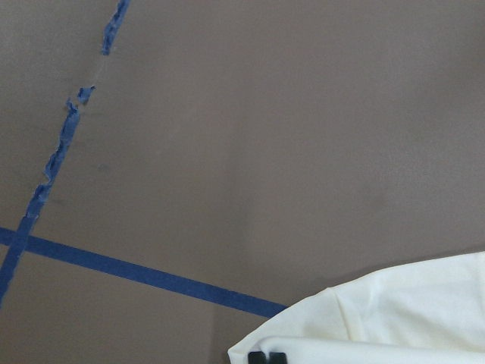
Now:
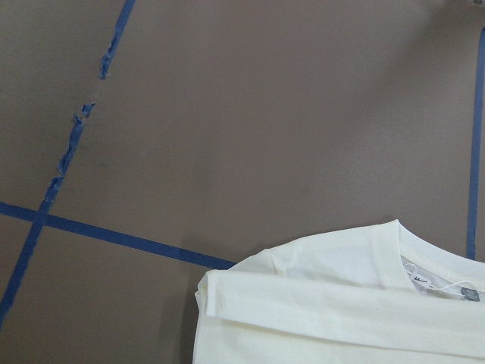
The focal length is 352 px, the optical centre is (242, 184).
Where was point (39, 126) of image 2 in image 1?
[22, 116]
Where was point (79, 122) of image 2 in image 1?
[74, 111]
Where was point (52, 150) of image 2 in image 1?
[38, 148]
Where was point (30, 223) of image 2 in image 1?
[6, 247]
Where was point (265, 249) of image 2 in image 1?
[328, 288]
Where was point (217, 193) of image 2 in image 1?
[258, 207]
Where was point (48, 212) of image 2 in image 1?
[30, 233]
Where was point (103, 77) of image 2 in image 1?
[106, 52]
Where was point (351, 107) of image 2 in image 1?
[438, 87]
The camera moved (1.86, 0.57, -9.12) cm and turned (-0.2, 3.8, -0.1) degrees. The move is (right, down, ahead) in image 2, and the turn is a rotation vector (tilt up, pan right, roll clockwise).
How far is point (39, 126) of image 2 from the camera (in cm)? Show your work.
In image 1: (22, 116)
Lens distortion: small
Corrected for the turn = (22, 116) rotated by (0.2, -3.8, 0.1) degrees = (-12, 111)
Disparity in x = -12 - 39 = -51 px
Pixels from centre = -12 - 242 = -254 px
Depth = (focal length * move right - pixels from centre * move ahead) / disparity = (352 * 1.86 - (-254) * (-9.12)) / (-51) = (654.72 - 2316.48) / (-51) = -1661.76 / (-51) = 32.6 cm
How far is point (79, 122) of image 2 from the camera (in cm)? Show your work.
In image 1: (74, 111)
Lens distortion: small
Corrected for the turn = (74, 111) rotated by (0.2, -3.8, 0.1) degrees = (44, 107)
Disparity in x = 44 - 79 = -35 px
Pixels from centre = 44 - 242 = -198 px
Depth = (focal length * move right - pixels from centre * move ahead) / disparity = (352 * 1.86 - (-198) * (-9.12)) / (-35) = (654.72 - 1805.76) / (-35) = -1151.04 / (-35) = 32.9 cm
